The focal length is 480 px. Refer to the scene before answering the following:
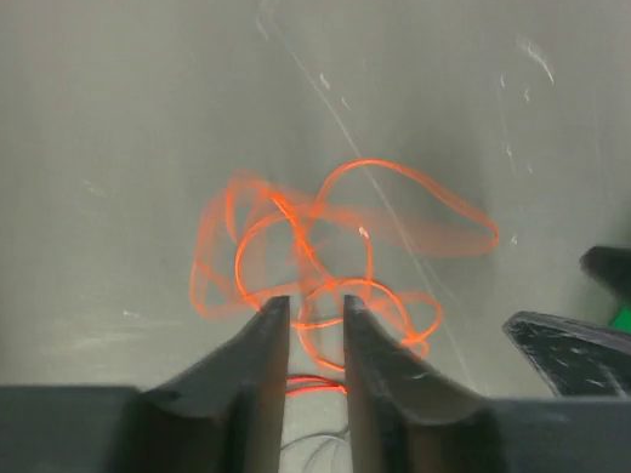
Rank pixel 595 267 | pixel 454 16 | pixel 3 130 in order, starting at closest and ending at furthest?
pixel 595 267 < pixel 3 130 < pixel 454 16

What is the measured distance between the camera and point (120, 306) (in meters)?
0.318

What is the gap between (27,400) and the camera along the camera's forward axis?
0.034 m

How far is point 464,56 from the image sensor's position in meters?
0.343

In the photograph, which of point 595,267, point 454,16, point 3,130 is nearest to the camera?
point 595,267

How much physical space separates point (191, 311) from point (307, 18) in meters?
0.217

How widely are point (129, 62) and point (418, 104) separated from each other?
0.200 metres

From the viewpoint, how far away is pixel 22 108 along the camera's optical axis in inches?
12.07

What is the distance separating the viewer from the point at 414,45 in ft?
1.111

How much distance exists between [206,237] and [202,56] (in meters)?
0.122

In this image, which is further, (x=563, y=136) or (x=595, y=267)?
(x=563, y=136)

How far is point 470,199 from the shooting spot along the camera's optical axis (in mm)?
347

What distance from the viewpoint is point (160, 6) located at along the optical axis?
1.037 feet

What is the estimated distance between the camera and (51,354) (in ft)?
1.027

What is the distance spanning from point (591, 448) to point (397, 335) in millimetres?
320

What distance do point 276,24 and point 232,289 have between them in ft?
0.604

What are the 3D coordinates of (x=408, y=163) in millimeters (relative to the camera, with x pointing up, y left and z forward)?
(52, -66, 341)

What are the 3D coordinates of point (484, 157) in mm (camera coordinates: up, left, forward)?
(58, -124, 348)

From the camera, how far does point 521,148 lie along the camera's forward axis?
351 mm

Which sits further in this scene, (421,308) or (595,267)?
(421,308)

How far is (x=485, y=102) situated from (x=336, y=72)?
0.365ft

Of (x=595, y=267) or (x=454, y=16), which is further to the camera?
(x=454, y=16)

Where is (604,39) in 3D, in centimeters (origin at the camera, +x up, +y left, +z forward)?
(14.8, -21.7, 35.6)
